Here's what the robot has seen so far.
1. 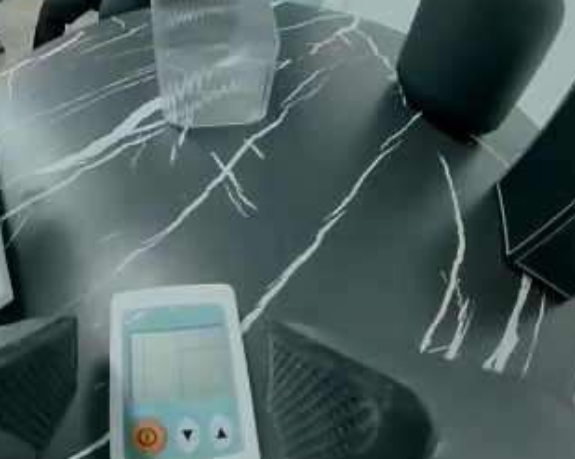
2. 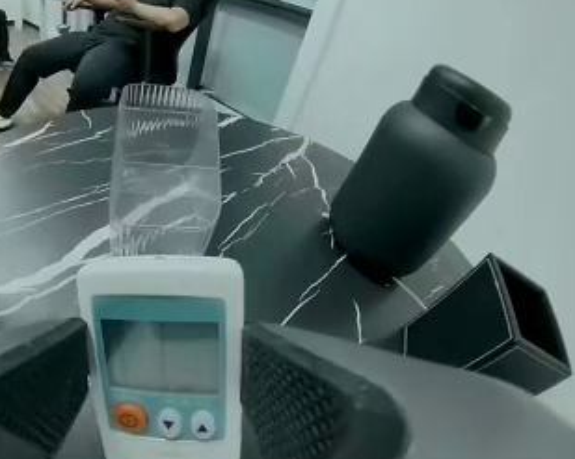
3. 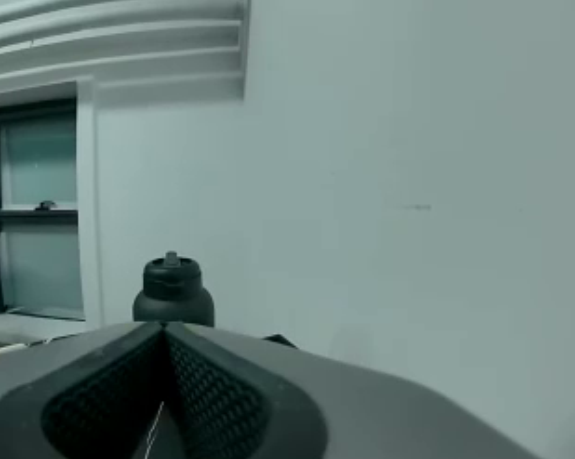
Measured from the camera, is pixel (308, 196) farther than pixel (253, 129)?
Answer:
no
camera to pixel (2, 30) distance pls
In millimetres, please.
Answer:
Estimated at 731 millimeters.
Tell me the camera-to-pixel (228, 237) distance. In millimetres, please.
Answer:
Pixel (228, 237) sits about 1607 millimeters away.
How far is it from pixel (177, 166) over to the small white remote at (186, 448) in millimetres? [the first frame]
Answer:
164 millimeters or so.
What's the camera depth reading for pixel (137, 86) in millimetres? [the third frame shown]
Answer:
Roughly 1320 millimeters from the viewpoint.
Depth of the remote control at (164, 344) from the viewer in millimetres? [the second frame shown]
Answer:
I'd say 82 millimeters.
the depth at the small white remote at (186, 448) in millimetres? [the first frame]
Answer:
That's 96 millimeters.
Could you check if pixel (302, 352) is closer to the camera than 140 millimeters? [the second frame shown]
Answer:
yes
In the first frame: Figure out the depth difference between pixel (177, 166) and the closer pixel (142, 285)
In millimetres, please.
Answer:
Approximately 46 millimeters.
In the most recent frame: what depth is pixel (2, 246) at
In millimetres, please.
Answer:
1405 millimeters.
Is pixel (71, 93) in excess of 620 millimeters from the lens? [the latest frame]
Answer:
yes
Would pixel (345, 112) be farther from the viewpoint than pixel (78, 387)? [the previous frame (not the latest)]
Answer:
yes
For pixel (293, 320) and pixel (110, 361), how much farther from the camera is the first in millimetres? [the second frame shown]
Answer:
184 millimeters.
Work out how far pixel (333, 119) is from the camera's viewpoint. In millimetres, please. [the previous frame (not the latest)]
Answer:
The camera is 1515 millimeters from pixel (333, 119).
